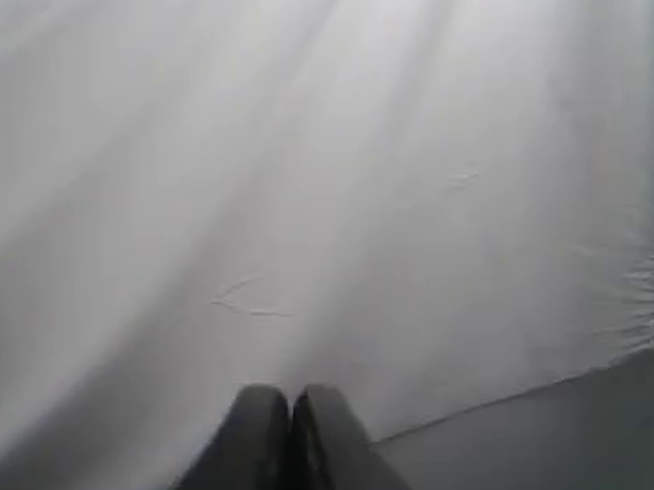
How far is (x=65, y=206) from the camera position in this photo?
1015 mm

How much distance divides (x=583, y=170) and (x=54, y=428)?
684mm

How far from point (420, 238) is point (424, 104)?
137 millimetres

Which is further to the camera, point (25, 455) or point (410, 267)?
point (25, 455)

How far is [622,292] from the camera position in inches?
34.11

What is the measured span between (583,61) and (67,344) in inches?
25.77

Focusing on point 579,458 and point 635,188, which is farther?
point 579,458

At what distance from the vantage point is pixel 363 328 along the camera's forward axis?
3.141 ft

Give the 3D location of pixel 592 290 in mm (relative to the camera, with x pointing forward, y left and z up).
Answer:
(876, -257, -44)

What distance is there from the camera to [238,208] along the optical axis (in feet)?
3.177

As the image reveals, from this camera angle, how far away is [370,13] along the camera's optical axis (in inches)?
35.33

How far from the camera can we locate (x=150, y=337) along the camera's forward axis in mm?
1025

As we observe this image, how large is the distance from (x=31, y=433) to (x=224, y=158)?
1.407 ft

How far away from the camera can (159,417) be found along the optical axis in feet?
3.423

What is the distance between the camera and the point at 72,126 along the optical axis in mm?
999

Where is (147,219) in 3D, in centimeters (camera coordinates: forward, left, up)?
(99.5, 20.5, 3.0)

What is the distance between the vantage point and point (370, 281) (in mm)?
944

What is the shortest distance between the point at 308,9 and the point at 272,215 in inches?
8.65

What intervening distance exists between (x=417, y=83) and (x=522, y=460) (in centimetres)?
40.9

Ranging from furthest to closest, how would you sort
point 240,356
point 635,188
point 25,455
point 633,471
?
point 25,455
point 240,356
point 633,471
point 635,188

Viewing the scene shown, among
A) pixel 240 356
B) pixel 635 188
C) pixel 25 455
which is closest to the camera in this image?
pixel 635 188

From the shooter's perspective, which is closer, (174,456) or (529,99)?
(529,99)

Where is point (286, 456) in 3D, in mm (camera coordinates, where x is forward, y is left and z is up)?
(101, 5, -24)
